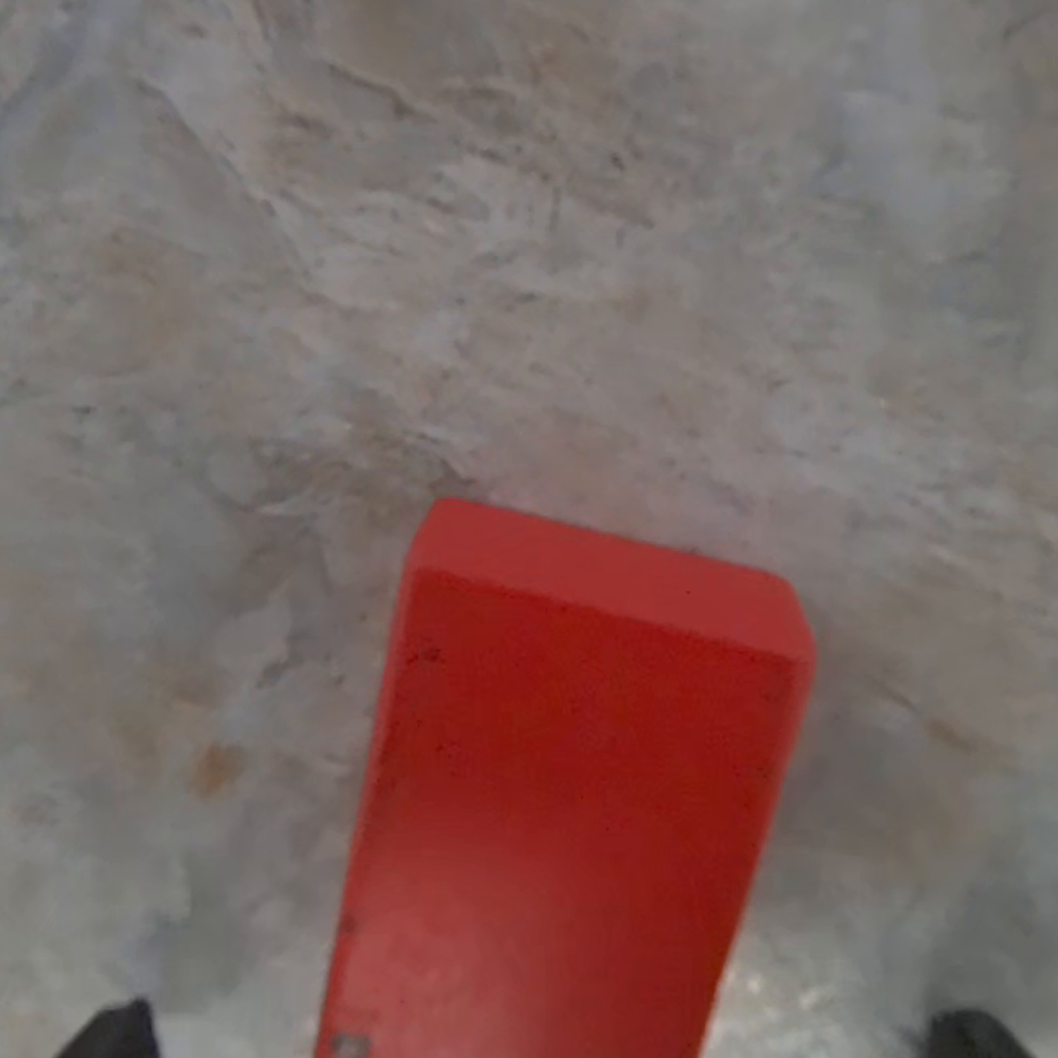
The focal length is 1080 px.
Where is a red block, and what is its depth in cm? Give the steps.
Pixel: (601, 667)
Opposite edges: (348, 878), (721, 968)
Size in the image = sqrt((721 - 348)^2 + (968 - 878)^2) = 384 px
True size: about 2.9 cm
Distance = focal length * true size / size in the image = 1080 * 2.9 / 384 = 8.2 cm
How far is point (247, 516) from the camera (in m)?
0.094
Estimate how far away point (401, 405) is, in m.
0.090
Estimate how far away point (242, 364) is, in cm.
9.0
